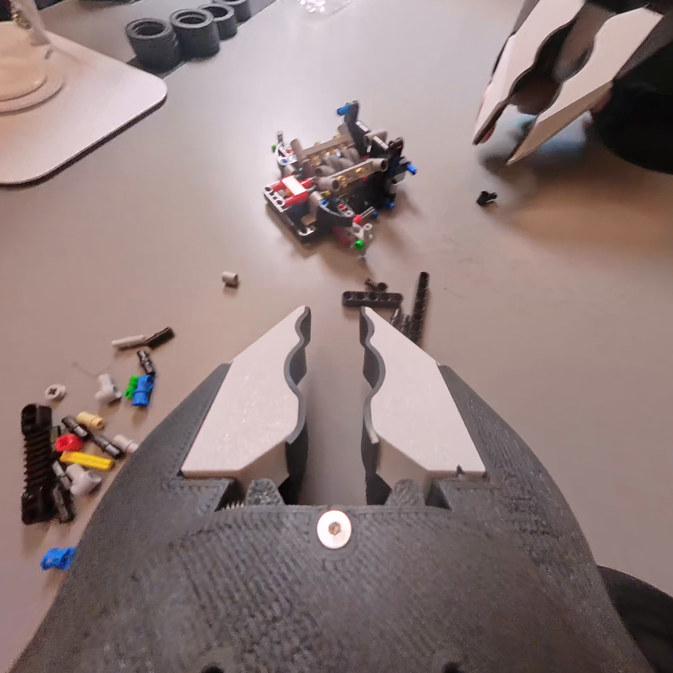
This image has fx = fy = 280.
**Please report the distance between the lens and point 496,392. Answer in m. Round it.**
Close to 0.17 m.

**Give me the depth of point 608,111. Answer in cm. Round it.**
The camera is 27 cm from point 608,111.

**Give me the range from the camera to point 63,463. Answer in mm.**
Close to 137 mm.

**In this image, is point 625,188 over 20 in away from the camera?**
no

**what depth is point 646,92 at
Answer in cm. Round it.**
25 cm, roughly.

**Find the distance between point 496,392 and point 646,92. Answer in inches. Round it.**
Estimated: 13 in.

